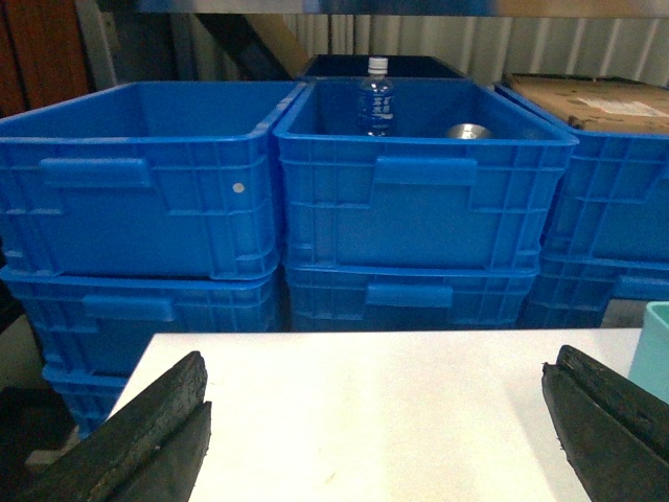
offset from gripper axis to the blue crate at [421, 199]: Right 78 millimeters, down 107 millimeters.
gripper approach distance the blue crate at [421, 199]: 355 millimeters.
